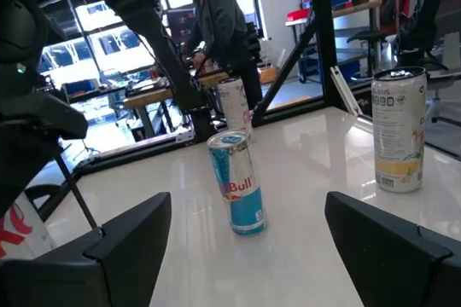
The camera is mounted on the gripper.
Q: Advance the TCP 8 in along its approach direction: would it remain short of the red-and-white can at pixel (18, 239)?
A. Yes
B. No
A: B. No
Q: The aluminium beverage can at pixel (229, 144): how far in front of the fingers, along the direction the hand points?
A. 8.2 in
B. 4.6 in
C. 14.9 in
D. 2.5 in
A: A. 8.2 in
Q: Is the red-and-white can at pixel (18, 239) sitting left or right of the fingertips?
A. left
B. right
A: A. left
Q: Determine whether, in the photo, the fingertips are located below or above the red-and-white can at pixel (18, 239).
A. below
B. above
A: B. above
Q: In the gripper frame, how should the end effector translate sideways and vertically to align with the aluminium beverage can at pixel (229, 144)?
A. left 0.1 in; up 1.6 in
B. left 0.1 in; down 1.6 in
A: B. left 0.1 in; down 1.6 in
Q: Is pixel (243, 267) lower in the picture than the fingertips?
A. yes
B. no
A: A. yes
